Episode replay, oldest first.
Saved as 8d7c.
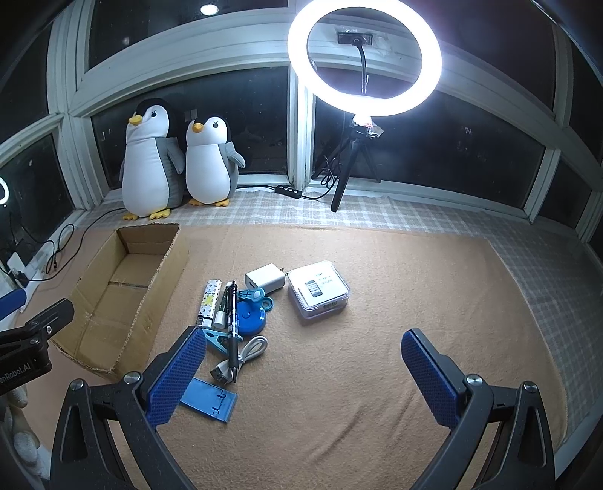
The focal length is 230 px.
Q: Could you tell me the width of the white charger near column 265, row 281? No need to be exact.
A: 4 centimeters
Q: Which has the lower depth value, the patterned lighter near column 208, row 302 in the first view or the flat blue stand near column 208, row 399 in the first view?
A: the flat blue stand
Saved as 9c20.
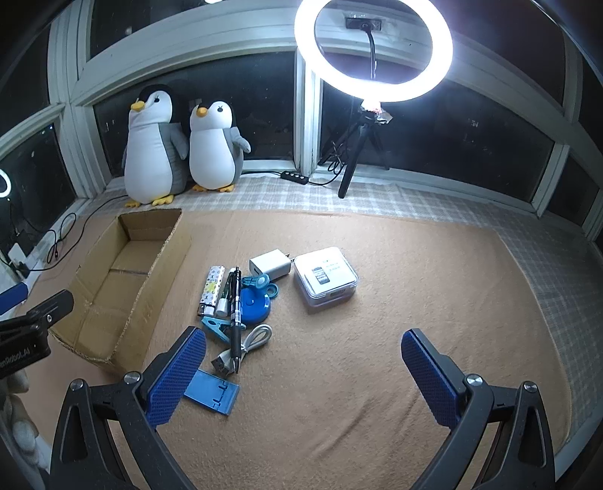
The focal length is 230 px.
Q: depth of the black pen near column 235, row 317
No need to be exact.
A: 25 centimeters
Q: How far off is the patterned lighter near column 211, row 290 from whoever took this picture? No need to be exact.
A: 29 centimeters
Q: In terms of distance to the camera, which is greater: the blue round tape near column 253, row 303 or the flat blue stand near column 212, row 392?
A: the blue round tape
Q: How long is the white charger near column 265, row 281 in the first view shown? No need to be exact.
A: 6 centimeters
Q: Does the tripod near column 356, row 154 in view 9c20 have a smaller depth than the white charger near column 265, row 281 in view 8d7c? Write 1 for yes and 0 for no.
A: 0
